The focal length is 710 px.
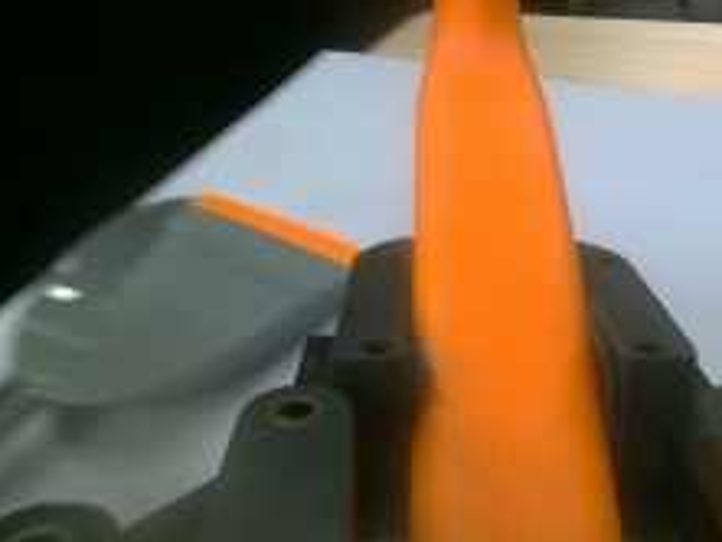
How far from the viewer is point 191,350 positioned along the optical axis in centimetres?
35.7

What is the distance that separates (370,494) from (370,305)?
0.022m

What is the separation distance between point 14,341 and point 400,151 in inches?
8.79

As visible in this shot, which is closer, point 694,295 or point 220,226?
point 694,295

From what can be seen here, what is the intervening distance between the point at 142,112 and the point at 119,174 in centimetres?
8.0

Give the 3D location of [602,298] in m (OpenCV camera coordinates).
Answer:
(0.030, 0.003, 0.086)

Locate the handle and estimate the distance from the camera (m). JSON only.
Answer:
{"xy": [494, 357], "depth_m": 0.079}

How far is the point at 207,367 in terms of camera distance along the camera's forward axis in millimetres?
316

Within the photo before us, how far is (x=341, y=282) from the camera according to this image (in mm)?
326

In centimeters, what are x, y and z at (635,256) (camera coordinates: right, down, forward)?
(11.2, -0.6, 28.0)

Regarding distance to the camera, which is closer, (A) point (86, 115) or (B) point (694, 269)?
(B) point (694, 269)

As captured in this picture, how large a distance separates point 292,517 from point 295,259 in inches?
12.42

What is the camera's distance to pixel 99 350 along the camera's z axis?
0.384 metres

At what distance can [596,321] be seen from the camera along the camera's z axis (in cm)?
8.3

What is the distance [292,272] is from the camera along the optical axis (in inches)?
14.34

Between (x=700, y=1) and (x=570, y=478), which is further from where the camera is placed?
(x=700, y=1)

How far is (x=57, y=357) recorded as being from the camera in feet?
1.202

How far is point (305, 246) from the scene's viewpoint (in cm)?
37.7
